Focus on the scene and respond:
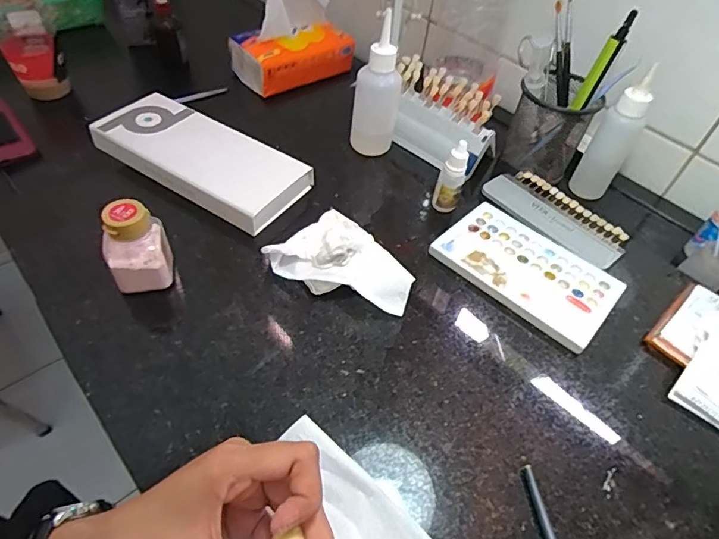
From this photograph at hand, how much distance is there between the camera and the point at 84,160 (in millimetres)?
561

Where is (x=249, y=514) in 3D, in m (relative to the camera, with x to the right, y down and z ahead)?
(-0.059, 0.132, 0.249)

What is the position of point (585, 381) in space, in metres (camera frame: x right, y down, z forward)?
(0.177, 0.087, 0.361)

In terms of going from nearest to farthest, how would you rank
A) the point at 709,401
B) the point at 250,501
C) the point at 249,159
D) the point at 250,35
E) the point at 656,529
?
the point at 250,501 < the point at 656,529 < the point at 709,401 < the point at 249,159 < the point at 250,35

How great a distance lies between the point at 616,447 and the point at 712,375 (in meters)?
0.10

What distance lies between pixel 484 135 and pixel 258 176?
24.2 centimetres

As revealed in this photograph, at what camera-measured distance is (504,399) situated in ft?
1.13

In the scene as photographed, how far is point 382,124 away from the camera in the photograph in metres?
0.51

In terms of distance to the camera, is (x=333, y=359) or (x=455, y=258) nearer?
(x=333, y=359)

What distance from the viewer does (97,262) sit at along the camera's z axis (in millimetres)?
397

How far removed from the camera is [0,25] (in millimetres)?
623

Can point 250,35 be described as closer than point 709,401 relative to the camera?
No

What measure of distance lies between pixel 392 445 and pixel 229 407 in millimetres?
115

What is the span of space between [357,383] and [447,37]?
0.46m

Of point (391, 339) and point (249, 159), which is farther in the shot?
point (249, 159)

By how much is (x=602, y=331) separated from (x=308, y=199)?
302 mm

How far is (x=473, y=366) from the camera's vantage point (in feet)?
1.18

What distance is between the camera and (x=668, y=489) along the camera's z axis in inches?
12.25

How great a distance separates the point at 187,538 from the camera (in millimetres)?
216

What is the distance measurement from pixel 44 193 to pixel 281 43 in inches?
15.29

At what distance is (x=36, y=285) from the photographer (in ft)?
1.24

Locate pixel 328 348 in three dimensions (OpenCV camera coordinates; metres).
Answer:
(-0.024, 0.061, 0.360)

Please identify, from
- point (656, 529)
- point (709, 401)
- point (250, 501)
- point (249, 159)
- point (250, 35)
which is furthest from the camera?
point (250, 35)
